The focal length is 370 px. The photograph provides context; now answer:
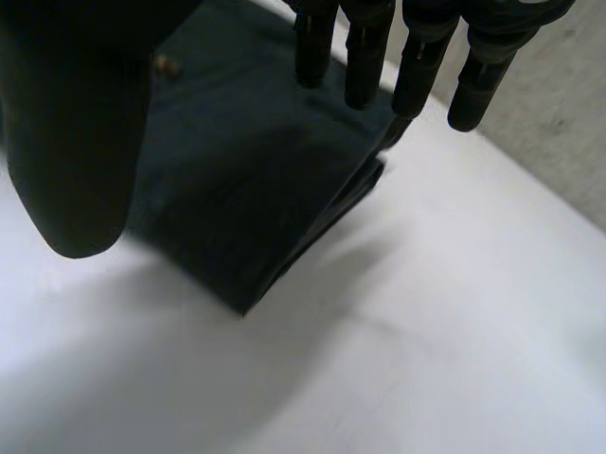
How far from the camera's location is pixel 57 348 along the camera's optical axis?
12.3 centimetres

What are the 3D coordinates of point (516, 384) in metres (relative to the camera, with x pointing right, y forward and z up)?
(0.122, 0.207, -0.090)

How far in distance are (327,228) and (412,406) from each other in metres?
0.10

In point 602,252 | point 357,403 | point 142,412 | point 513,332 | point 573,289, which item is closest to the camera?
point 142,412

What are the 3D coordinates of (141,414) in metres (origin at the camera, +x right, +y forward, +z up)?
(-0.051, 0.120, -0.062)

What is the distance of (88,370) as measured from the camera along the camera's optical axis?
0.12 meters

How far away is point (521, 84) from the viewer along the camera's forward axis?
1.794 ft

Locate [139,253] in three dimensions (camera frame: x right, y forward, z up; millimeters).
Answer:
(-69, 161, -13)

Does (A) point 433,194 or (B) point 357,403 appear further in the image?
(A) point 433,194

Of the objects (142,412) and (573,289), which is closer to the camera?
(142,412)

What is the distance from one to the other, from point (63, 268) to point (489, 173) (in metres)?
0.46

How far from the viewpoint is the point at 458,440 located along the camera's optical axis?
0.16 meters

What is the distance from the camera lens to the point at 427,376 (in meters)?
0.18

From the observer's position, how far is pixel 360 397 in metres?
0.16

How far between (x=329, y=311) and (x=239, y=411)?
0.219 feet

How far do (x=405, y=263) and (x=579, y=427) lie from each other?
129 mm

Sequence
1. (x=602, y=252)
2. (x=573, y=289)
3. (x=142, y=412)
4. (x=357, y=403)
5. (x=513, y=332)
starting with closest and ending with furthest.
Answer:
1. (x=142, y=412)
2. (x=357, y=403)
3. (x=513, y=332)
4. (x=573, y=289)
5. (x=602, y=252)

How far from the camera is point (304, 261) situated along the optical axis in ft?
0.66

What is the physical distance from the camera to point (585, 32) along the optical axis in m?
0.49

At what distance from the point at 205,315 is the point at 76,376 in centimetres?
4.9

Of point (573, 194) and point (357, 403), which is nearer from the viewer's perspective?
point (357, 403)

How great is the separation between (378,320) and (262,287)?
2.55 inches

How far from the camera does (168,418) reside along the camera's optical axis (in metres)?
0.12
